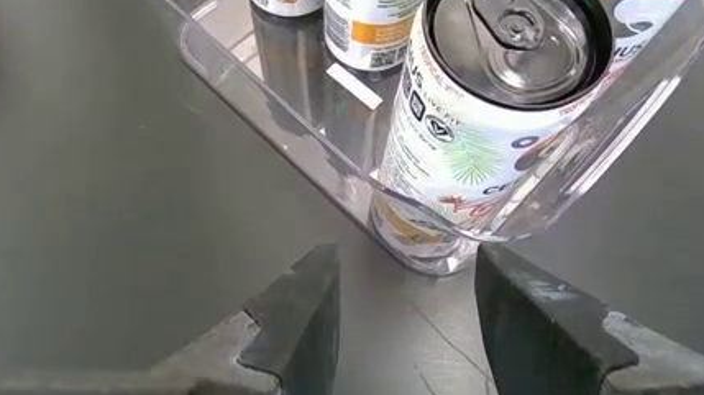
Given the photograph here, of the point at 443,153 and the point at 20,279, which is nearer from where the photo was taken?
the point at 443,153

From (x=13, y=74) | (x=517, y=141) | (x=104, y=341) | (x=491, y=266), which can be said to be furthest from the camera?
(x=13, y=74)

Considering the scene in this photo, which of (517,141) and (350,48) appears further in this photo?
(350,48)

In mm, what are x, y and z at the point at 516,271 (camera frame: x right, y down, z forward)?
(28, 12, 89)

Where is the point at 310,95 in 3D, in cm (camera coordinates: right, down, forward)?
(-2.5, -6.2, 32.2)

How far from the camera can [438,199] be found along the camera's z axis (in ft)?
0.651

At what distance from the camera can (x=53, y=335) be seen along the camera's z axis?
10.63 inches

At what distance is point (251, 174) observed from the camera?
305 mm

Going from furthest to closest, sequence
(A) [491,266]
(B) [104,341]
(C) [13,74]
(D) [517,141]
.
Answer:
(C) [13,74] > (B) [104,341] > (D) [517,141] > (A) [491,266]

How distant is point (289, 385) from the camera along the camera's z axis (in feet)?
0.205

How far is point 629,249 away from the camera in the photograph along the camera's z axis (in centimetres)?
29.5

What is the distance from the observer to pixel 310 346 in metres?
0.075

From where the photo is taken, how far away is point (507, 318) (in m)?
0.086

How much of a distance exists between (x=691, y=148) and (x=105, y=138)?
0.352m

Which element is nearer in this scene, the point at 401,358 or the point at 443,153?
the point at 443,153

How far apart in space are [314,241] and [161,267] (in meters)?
0.082

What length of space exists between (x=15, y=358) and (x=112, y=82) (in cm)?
16.2

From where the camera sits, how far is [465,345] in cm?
27.4

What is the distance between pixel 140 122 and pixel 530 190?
0.760 feet

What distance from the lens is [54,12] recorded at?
0.340 meters

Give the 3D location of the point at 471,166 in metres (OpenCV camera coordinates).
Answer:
(0.039, -0.010, 0.171)

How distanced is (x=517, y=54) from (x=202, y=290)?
0.203 m

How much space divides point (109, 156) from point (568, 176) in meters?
0.267
